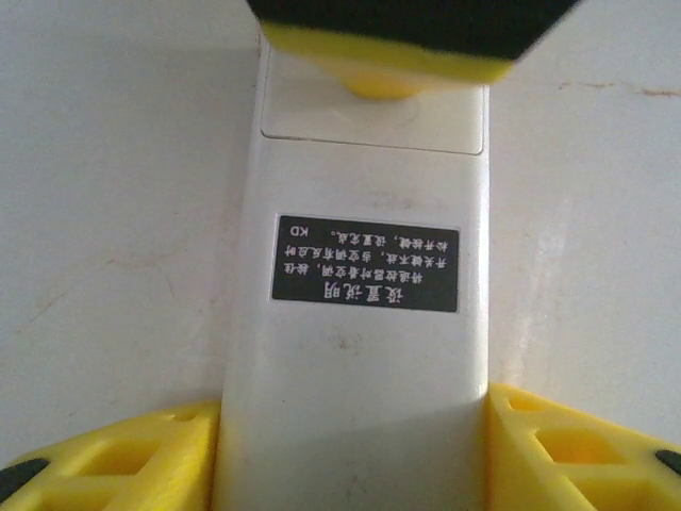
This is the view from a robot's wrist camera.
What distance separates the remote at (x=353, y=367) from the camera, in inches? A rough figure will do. From the lens, the remote at (x=353, y=367) is about 3 in away.
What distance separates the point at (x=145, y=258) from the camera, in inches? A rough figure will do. From the lens, the point at (x=145, y=258) is about 4 in away.
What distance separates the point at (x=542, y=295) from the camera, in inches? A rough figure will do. From the lens, the point at (x=542, y=295) is about 4 in away.
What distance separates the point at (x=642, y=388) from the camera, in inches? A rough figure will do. From the lens, the point at (x=642, y=388) is about 4 in away.
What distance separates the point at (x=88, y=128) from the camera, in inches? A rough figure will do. From the lens, the point at (x=88, y=128) is about 4 in away.
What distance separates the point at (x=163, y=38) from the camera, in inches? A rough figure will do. From the lens, the point at (x=163, y=38) is about 4 in away.
